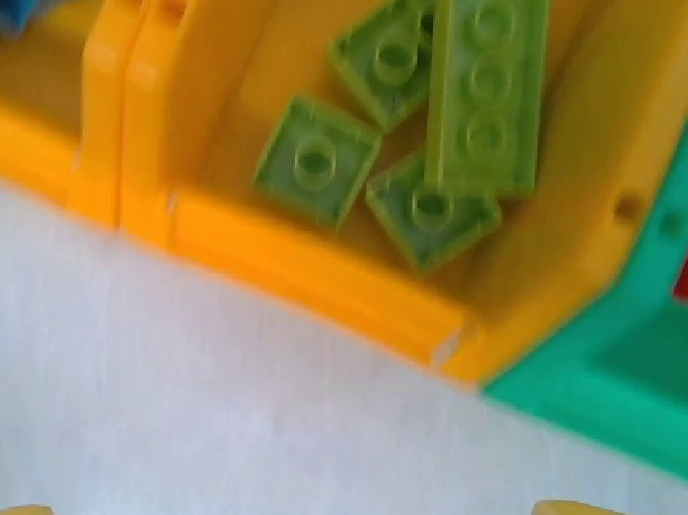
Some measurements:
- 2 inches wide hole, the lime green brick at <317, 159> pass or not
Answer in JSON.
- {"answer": true}
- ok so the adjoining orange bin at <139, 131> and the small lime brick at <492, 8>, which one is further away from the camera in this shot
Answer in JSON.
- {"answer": "small lime brick"}
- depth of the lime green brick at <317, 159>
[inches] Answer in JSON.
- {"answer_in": 7.5}
